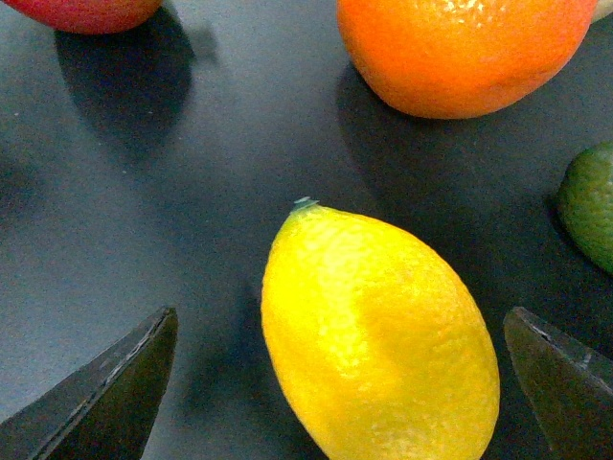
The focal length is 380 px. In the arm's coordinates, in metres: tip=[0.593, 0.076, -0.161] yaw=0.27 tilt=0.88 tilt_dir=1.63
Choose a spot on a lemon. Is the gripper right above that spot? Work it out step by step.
Lemon: at (377, 335)
Where the gripper would land: (336, 320)
Gap right in the picture ≈ 0.006 m
Gap up in the picture ≈ -0.005 m
Picture right, in the arm's axes = (cos(yaw), sin(yaw)) = (cos(0.27), sin(0.27)) = (0.964, 0.267)
Picture up, in the arm's axes = (-sin(yaw), cos(yaw)) = (-0.267, 0.964)
Move = gap right × picture right + gap up × picture up = 0.006 × (0.964, 0.267) + (-0.005) × (-0.267, 0.964) = (0.007, -0.003) m
Target = tip + move = (0.593, 0.076) + (0.007, -0.003) = (0.600, 0.073) m
Distance to move = √(0.007² + (-0.003)²) = 0.008 m
Lined up (within 0.02 m)? 0.008 < 0.02, so yes
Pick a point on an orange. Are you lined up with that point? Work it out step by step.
Orange: at (460, 48)
Where the gripper would land: (336, 320)
Gap right in the picture ≈ 0.037 m
Gap up in the picture ≈ 0.084 m
Picture right, in the arm's axes = (cos(yaw), sin(yaw)) = (cos(0.27), sin(0.27)) = (0.964, 0.267)
Picture up, in the arm's axes = (-sin(yaw), cos(yaw)) = (-0.267, 0.964)
Move = gap right × picture right + gap up × picture up = 0.037 × (0.964, 0.267) + 0.084 × (-0.267, 0.964) = (0.013, 0.091) m
Target = tip + move = (0.593, 0.076) + (0.013, 0.091) = (0.606, 0.167) m
Distance to move = √(0.013² + 0.091²) = 0.092 m
Lined up (within 0.02 m)? 0.092 ≥ 0.02, so no
